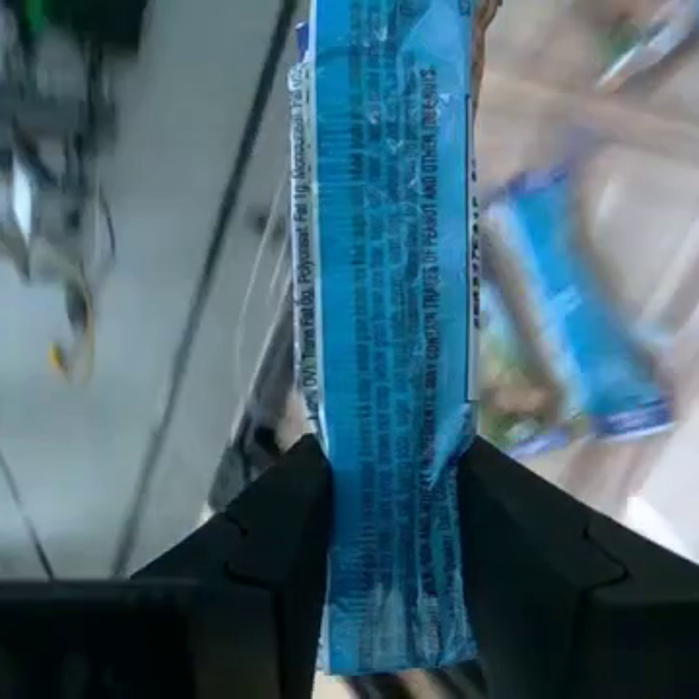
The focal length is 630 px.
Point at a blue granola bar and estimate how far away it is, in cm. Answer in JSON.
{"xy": [385, 292], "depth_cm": 9.2}
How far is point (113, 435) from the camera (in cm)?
289.6
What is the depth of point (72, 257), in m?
3.182
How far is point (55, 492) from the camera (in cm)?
336.8
